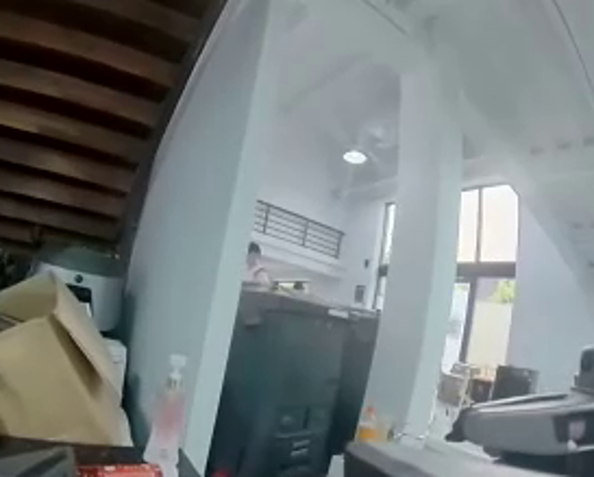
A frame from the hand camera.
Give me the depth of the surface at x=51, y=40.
About 1.316 m
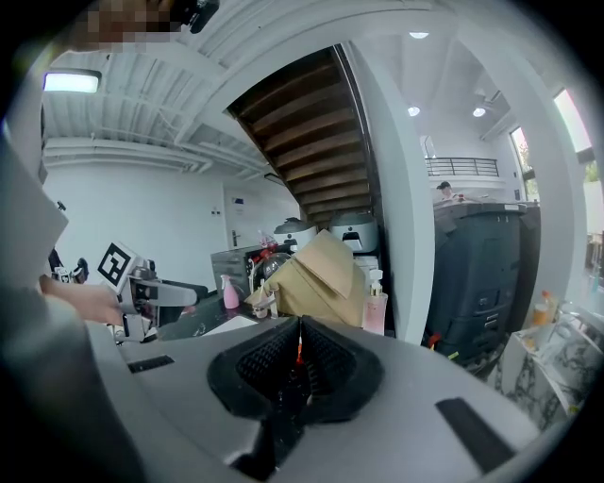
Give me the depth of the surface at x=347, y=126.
About 1.305 m
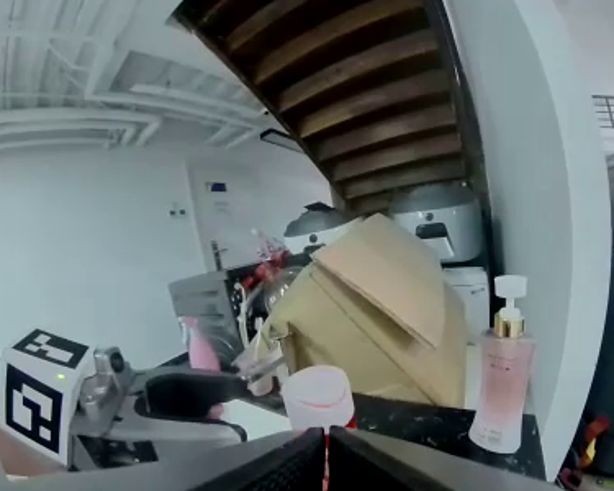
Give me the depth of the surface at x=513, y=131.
About 0.766 m
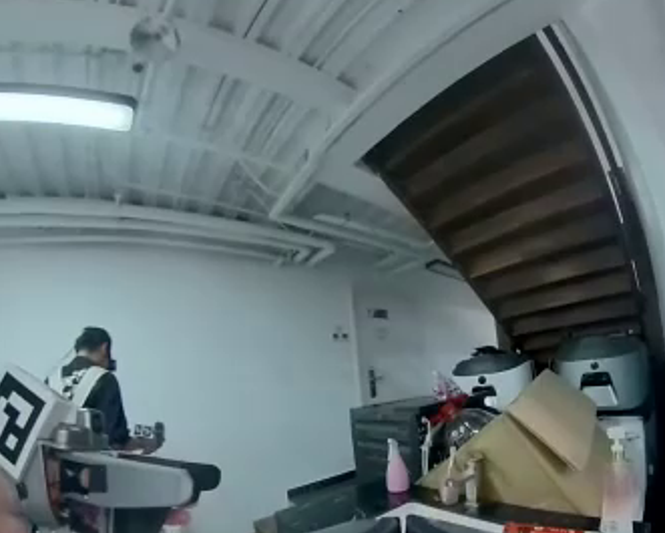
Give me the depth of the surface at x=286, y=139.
About 2.178 m
